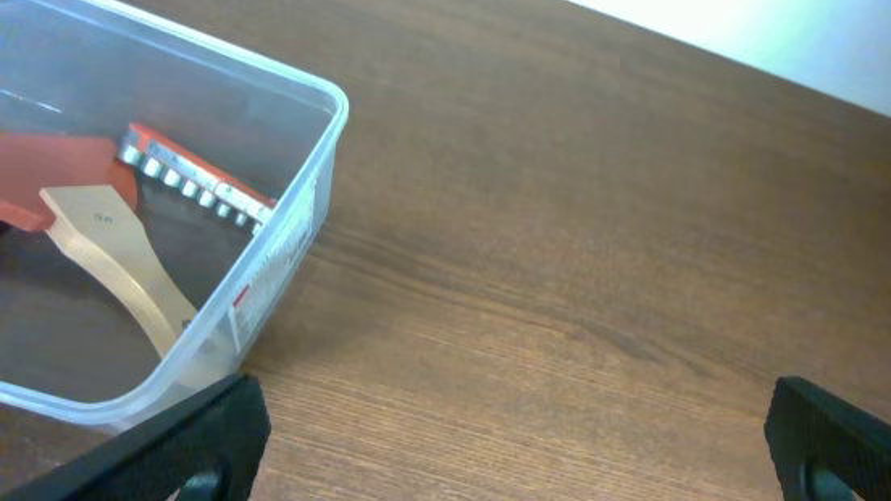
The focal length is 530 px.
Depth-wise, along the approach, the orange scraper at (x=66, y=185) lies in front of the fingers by 19.0 centimeters.
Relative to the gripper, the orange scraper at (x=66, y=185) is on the left.
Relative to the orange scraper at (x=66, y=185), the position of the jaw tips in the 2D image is lower.
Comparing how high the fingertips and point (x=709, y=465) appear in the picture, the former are higher.
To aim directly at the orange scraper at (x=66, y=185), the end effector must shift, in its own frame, down.
